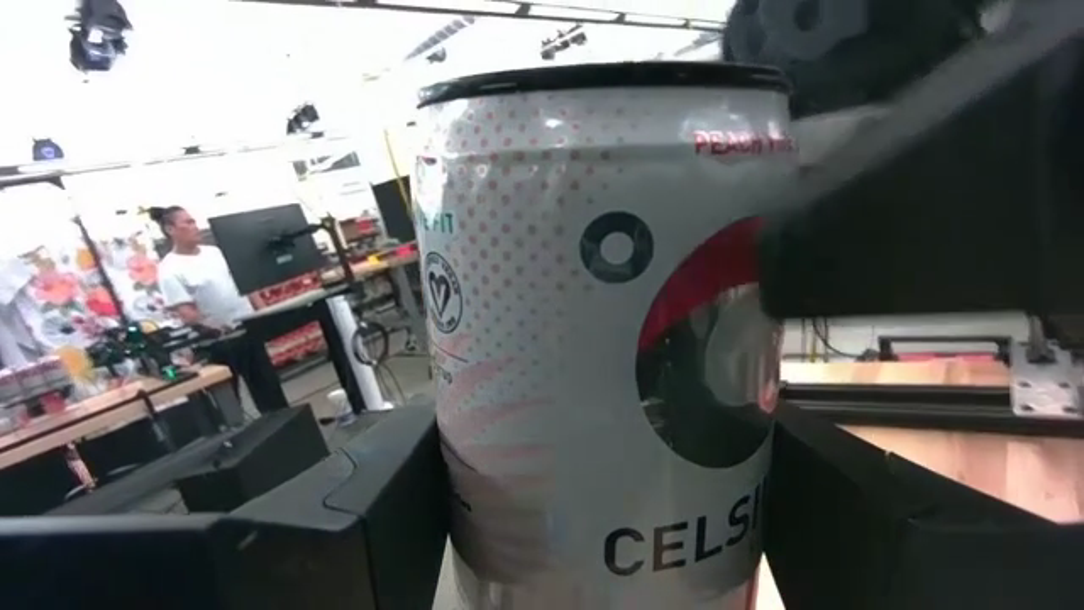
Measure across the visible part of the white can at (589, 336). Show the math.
True size: about 4.6 cm
Opposite edges: (431, 336), (778, 336)
Size in pixels = 778 - 431 = 347 px
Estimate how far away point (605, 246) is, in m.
0.061
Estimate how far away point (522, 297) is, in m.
0.064
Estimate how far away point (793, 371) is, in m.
0.801
